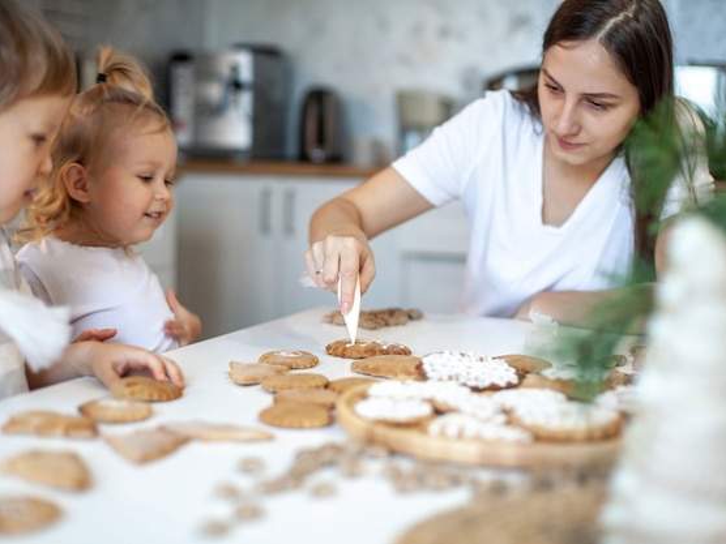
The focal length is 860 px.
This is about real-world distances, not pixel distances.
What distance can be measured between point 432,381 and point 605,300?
12.7 inches

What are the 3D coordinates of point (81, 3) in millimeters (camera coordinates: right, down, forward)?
(-1105, -1056, 3362)

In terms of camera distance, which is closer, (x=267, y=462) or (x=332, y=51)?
(x=267, y=462)

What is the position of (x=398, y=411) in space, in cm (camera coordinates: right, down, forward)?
(3, 13, 81)

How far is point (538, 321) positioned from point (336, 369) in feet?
1.22

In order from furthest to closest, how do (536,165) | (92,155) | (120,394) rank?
1. (536,165)
2. (92,155)
3. (120,394)

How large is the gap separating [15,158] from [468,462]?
24.6 inches

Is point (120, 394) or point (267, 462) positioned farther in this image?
point (120, 394)

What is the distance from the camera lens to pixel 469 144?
5.83ft

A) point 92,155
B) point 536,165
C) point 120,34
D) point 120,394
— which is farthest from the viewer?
point 120,34

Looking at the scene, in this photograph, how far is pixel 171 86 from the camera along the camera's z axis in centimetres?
372

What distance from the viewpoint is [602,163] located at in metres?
1.72

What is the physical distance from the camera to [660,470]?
542mm

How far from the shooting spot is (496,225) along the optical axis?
1775mm

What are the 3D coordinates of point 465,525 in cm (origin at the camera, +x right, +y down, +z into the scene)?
(7, 17, 59)

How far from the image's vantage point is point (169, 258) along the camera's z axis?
10.2 ft

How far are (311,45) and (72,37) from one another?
3.59 ft

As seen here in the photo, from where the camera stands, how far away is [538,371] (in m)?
1.08

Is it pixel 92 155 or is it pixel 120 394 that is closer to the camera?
pixel 120 394

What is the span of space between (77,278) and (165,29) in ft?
8.87

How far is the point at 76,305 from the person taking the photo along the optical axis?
1428 mm

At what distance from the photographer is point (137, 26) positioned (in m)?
3.69

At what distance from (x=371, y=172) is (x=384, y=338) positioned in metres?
1.89
